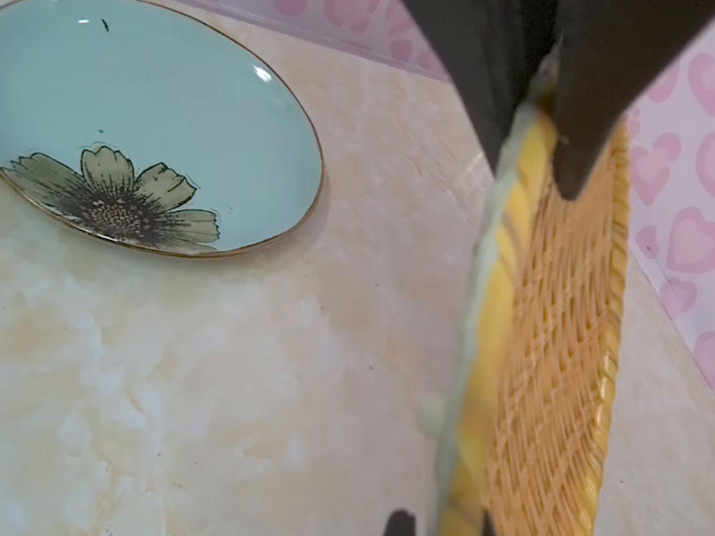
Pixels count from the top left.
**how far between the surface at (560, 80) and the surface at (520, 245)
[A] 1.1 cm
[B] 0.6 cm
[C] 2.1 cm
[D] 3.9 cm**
C

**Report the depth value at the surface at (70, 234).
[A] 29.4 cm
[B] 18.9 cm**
A

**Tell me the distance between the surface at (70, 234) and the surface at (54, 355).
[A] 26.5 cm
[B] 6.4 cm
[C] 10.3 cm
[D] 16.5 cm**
B

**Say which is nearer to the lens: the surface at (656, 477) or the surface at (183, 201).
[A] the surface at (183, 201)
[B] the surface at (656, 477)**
A

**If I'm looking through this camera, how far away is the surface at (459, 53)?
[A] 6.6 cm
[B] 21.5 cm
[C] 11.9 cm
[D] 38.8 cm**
A

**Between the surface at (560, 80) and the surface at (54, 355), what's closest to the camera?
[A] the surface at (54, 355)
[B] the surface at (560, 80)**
B

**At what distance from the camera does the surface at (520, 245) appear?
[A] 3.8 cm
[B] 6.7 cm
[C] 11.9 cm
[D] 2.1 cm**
B

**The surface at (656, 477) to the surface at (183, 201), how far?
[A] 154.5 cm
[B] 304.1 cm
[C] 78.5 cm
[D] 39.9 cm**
D

